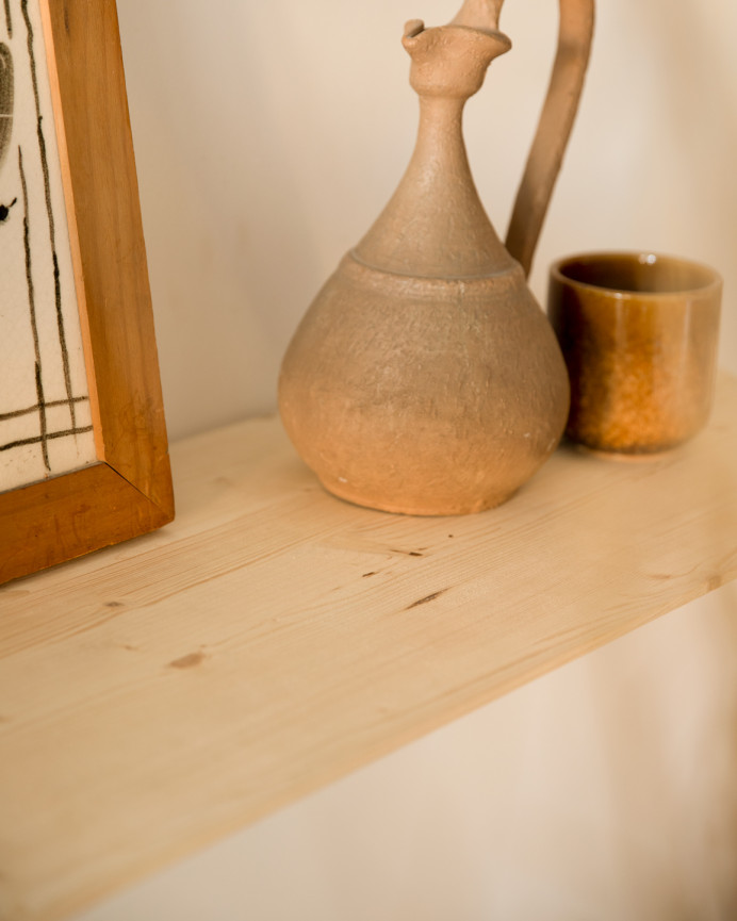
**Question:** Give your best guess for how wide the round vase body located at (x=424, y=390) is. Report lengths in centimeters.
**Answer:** 12.0 cm

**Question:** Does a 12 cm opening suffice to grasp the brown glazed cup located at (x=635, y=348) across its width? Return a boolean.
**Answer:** true

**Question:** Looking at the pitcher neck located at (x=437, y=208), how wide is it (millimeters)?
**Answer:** 40 mm

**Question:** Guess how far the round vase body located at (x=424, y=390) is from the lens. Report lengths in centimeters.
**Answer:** 61.2 cm

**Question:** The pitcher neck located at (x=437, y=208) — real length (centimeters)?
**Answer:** 7.5 cm

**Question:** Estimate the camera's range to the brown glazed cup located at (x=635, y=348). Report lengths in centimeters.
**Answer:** 69.1 cm

